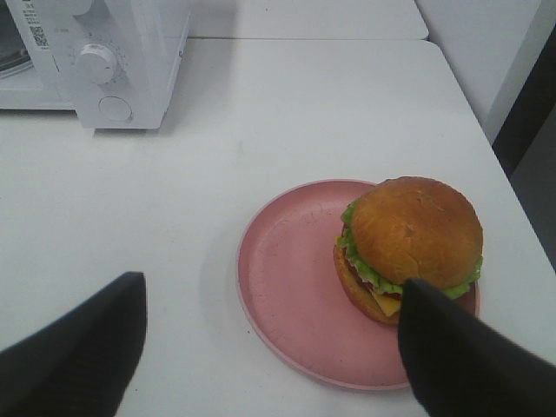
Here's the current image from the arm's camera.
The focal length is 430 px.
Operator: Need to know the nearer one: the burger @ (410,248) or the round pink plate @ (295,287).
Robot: The burger
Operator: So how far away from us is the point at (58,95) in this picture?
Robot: 47.8 centimeters
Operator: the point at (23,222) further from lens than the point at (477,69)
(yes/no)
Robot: No
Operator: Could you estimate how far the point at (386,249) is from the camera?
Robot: 30.2 centimeters
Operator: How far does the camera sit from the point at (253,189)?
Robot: 47.0 centimeters
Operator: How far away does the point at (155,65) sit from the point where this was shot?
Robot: 48.4 centimeters
